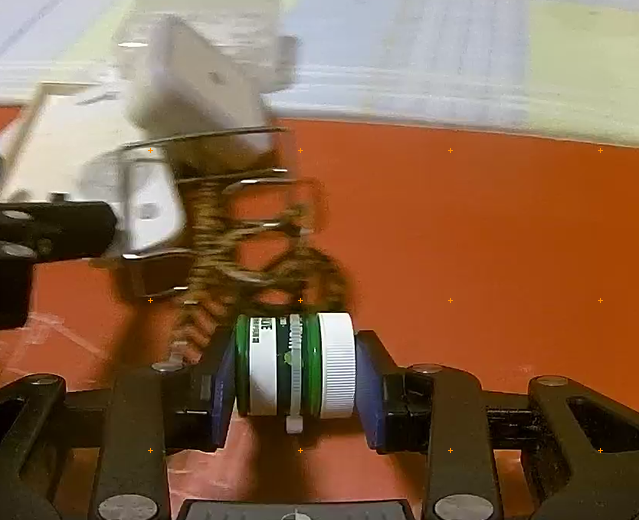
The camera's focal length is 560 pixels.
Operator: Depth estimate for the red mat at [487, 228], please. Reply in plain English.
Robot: From where the picture was taken, the red mat at [487, 228] is about 21.3 centimeters away.
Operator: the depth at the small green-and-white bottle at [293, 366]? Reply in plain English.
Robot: From the viewpoint of this photo, the small green-and-white bottle at [293, 366] is 12.4 centimeters away.
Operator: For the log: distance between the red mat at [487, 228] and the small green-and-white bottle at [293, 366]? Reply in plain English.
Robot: The straight-line distance between the red mat at [487, 228] and the small green-and-white bottle at [293, 366] is 11.8 centimeters.
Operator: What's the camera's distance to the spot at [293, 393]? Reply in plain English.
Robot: The camera depth at the spot at [293, 393] is 12.5 centimeters.
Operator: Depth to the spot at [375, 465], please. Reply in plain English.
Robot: The spot at [375, 465] has a depth from the camera of 16.3 centimeters.
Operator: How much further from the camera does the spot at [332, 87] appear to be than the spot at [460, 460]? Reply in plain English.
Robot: The depth of the spot at [332, 87] exceeds that of the spot at [460, 460] by 20.8 centimeters.
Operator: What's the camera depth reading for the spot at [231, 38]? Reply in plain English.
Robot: The camera's distance to the spot at [231, 38] comes out to 27.2 centimeters.
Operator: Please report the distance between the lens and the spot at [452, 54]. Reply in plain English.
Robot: The camera's distance to the spot at [452, 54] comes out to 28.6 centimeters.
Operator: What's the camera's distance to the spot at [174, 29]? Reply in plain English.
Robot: The distance between the lens and the spot at [174, 29] is 21.8 centimeters.
